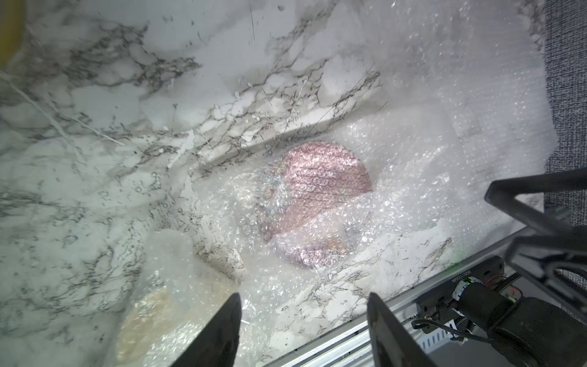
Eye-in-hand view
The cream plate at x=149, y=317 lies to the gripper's left.
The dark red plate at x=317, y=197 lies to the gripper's right.
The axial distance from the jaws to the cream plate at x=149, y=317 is 7.7cm.
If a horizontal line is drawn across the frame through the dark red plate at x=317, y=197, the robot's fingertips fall below it.
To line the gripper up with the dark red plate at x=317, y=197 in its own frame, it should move 2.5cm to the right and 5.1cm down.
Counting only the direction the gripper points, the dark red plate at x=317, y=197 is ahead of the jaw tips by 18.4cm.
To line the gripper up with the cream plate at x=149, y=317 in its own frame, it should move 16.4cm to the left and 13.1cm down.
